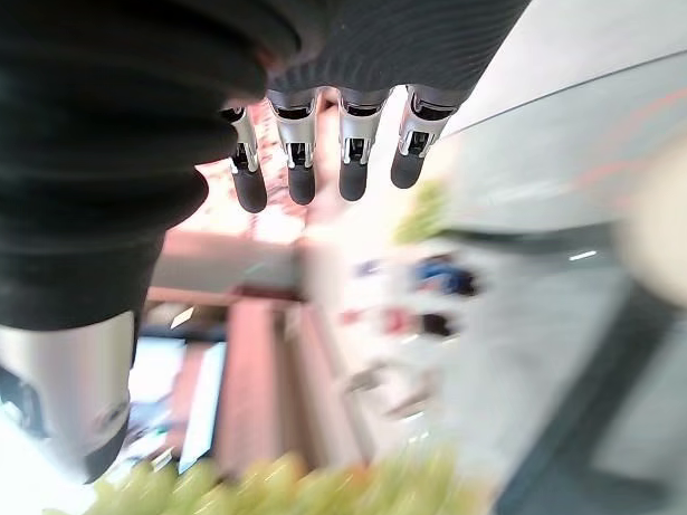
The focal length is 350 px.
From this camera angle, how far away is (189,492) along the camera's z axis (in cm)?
17.9

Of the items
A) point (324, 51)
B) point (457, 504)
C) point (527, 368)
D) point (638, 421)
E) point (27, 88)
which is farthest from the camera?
point (527, 368)

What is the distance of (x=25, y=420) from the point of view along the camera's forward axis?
0.062m

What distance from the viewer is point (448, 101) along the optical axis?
0.117 metres

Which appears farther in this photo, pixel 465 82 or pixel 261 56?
pixel 465 82

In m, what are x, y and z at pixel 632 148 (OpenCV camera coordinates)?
(0.364, -0.137, 0.474)

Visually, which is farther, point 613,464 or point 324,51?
point 613,464

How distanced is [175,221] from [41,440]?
0.053 metres

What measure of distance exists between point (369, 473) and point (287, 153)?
0.649 ft

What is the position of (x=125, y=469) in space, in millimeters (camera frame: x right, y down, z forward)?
(-121, 118, 187)

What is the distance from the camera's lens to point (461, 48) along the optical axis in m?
0.085

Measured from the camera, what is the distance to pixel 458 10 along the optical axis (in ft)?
0.244

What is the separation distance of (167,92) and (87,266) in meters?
0.029

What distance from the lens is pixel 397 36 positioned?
0.260 feet

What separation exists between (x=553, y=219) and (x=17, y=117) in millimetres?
645

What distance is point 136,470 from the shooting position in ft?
0.614

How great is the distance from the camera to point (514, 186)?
0.667m

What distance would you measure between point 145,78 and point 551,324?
0.612 m

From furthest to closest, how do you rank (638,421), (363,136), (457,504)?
(638,421), (457,504), (363,136)

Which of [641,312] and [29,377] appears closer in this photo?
[29,377]

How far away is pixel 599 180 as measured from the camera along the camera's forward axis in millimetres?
512

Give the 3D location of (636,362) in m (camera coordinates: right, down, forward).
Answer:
(0.339, 0.123, 0.423)

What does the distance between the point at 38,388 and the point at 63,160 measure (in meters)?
0.045
